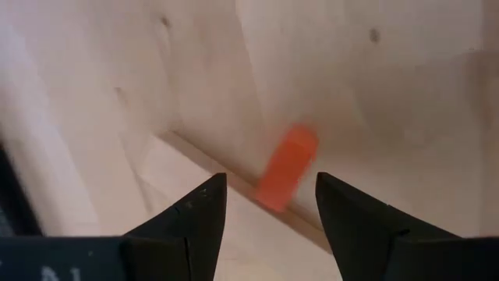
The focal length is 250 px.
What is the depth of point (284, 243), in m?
0.149
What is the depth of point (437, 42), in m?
0.103
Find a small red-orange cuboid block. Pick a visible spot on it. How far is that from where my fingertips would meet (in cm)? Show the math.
Where the fingertips would meet: pixel (274, 187), depth ≈ 11.0 cm
Small red-orange cuboid block: pixel (288, 167), depth ≈ 12.6 cm
Ahead = object depth − fingertip depth = 12.6 − 11.0 = 1.6 cm
Right of the fingertips ≈ 0.8 cm
Down from the fingertips ≈ -0.7 cm
Distance = √(ahead² + right² + down²) = √(1.6² + 0.8² + (-0.7)²) = 1.9 cm
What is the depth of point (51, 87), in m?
0.171
